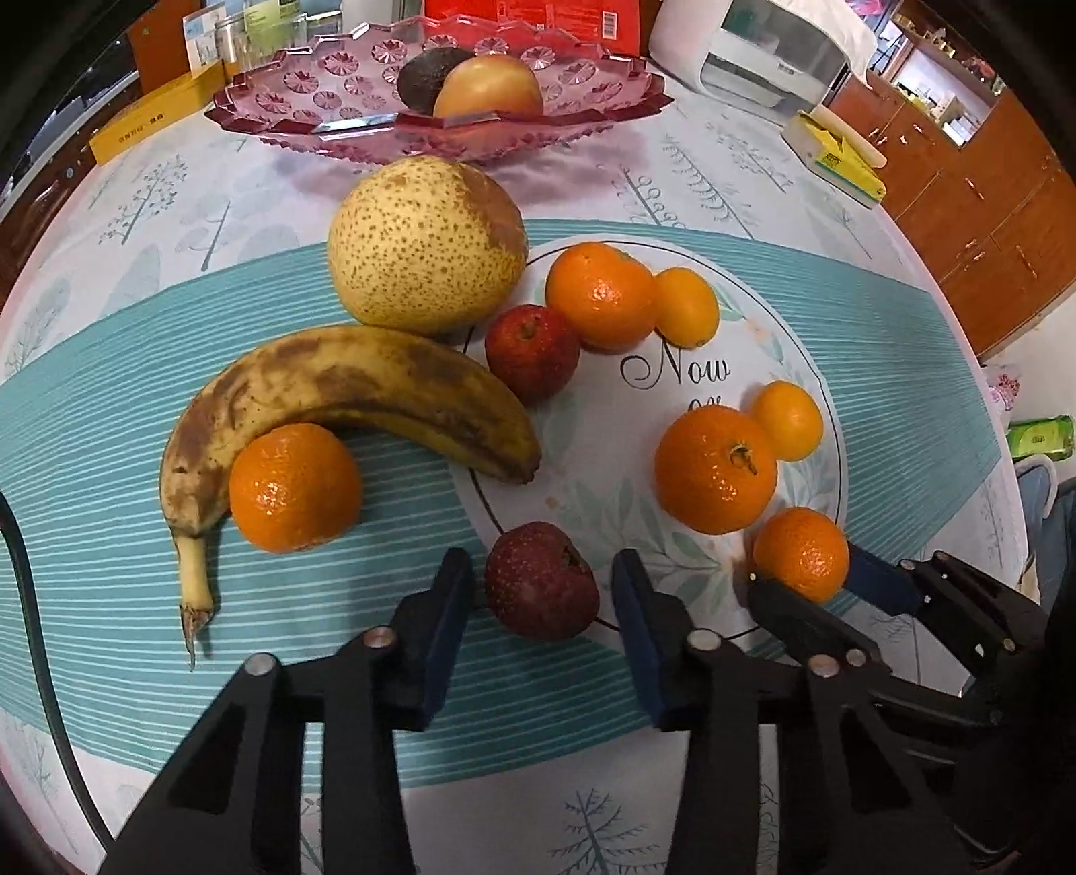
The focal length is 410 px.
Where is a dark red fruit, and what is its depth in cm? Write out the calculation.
Location: (538, 578)
Edge pixels: (500, 535), (576, 636)
Apparent span = sqrt((576 - 500)**2 + (636 - 535)**2) = 126 px
Physical span ~ 3.5 cm
Depth = focal length * physical span / apparent span = 410 * 3.5 / 126 = 11.4 cm
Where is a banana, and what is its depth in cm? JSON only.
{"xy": [350, 390], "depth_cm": 11.4}
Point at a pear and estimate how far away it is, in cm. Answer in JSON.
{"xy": [423, 243], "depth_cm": 10.0}
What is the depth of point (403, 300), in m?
0.110
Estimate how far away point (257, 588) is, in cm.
11.2
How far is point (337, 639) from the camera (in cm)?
11.2
